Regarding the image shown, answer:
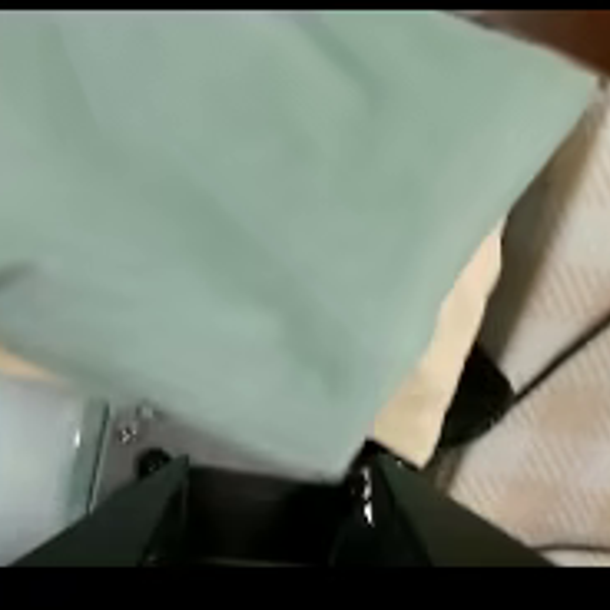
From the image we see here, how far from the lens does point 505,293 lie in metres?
0.428

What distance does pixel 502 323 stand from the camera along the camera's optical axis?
43.3 centimetres

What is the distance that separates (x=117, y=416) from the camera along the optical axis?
407 mm

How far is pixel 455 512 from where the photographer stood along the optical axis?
0.157m

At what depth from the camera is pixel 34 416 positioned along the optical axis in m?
0.397

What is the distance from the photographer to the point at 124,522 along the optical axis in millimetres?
146

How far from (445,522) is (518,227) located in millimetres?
294

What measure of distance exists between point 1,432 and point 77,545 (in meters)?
0.289

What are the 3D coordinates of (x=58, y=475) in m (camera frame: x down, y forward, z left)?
(0.094, 0.410, 0.136)

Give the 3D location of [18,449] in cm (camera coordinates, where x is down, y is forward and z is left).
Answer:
(7.8, 40.1, 15.4)

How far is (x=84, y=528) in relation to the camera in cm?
14.3

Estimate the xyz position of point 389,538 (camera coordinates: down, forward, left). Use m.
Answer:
(0.054, 0.173, -0.019)

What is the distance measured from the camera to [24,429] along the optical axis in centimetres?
39.8

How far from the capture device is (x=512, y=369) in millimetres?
442
